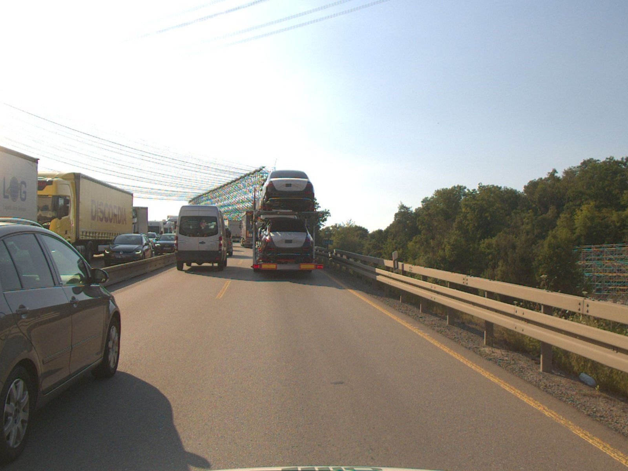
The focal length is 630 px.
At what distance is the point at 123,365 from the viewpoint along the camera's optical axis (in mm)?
7398

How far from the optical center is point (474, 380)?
6.91m

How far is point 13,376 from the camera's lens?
4.18 m

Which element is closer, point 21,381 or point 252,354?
point 21,381

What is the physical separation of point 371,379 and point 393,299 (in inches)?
371

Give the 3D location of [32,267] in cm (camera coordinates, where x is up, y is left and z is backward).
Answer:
(-23, 214, -476)

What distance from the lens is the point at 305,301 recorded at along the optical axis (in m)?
15.2

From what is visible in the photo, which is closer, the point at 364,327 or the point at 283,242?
the point at 364,327

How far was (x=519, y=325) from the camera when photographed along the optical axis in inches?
322

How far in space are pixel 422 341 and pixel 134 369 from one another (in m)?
4.41

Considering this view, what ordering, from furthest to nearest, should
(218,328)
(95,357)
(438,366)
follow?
(218,328), (438,366), (95,357)

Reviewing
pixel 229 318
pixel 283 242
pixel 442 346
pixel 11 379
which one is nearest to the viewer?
pixel 11 379

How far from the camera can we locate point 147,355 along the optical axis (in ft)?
26.1

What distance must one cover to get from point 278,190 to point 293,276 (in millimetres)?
3811

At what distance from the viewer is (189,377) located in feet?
22.4

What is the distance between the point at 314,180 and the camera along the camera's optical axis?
22356 mm

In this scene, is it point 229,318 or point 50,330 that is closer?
point 50,330

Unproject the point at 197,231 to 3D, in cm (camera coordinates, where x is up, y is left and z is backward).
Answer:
(16, 471, -2542)

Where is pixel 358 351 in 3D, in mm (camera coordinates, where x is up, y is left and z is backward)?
(-1506, -601, -8683)

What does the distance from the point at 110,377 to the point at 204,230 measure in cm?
1933

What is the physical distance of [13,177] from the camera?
20.5m

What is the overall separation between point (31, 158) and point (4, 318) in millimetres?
19797

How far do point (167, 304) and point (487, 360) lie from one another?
7849 millimetres
